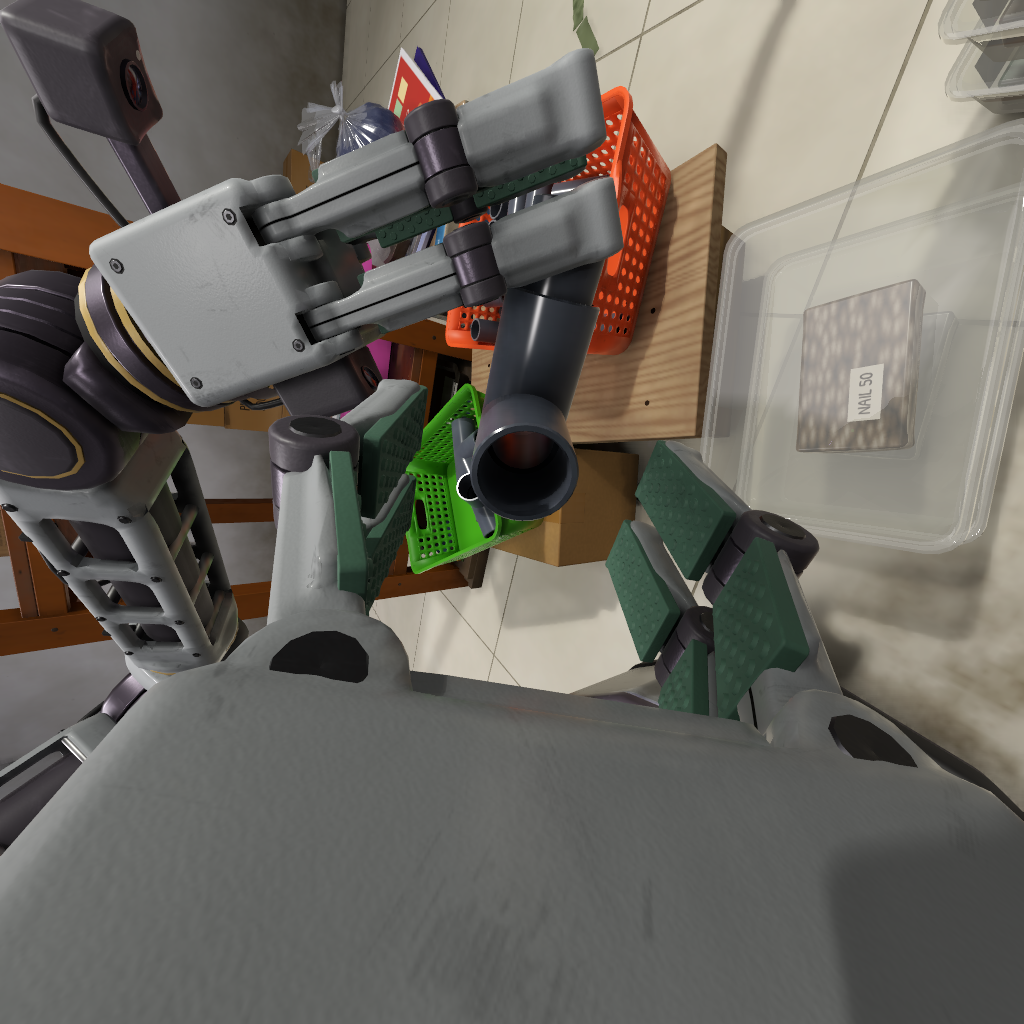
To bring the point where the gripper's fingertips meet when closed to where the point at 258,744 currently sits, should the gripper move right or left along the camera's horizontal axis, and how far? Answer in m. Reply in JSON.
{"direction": "left", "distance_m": 0.022}

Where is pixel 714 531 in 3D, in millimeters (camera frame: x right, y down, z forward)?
(46, 4, 96)

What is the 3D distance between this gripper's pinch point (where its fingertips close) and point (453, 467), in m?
0.72

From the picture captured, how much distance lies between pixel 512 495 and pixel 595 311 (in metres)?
0.08

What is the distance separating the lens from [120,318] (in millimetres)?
150

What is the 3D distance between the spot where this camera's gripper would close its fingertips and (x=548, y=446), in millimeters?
70

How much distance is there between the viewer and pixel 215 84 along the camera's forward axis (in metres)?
1.75

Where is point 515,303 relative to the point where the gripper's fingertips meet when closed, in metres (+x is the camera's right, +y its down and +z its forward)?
(-0.003, -0.078, 0.033)

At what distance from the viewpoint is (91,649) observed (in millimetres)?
2275

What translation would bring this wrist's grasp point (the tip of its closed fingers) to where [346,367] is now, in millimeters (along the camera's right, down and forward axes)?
(-72, -57, 43)

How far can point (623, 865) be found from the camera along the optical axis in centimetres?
2.8

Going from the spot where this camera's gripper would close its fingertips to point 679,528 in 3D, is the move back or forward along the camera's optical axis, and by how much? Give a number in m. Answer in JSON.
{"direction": "back", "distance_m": 0.020}

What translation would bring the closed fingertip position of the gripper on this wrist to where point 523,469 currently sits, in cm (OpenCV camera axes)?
(0.0, -1.7, 6.0)

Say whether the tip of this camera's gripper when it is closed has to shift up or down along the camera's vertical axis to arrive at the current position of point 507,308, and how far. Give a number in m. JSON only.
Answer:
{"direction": "up", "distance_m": 0.078}

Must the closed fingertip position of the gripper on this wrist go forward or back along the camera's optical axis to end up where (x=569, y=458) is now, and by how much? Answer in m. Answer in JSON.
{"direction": "forward", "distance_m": 0.019}

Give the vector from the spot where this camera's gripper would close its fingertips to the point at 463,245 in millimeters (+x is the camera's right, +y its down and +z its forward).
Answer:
(-20, -82, 4)

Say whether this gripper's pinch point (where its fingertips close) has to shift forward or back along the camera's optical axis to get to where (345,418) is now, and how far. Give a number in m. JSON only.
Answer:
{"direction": "back", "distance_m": 0.038}

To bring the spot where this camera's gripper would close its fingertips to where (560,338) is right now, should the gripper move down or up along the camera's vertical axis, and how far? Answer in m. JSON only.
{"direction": "up", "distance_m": 0.065}

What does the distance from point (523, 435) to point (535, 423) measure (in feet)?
0.27

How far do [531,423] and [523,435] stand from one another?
8.3 centimetres
